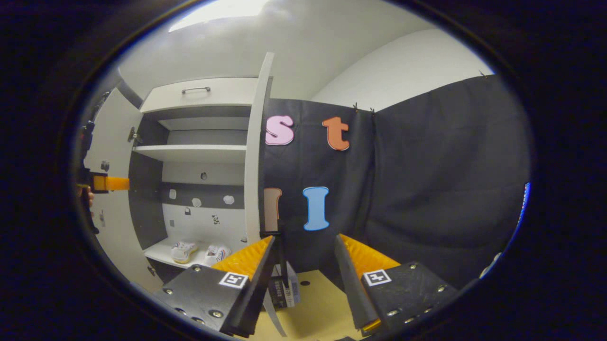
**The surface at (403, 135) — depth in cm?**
71.2 centimeters.

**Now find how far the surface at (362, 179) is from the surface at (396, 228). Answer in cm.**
39.8 centimeters.

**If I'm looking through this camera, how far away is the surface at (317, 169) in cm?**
90.7 centimeters.

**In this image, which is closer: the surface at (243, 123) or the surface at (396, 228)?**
The surface at (243, 123).

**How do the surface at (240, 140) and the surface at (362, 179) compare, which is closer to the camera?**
The surface at (240, 140).

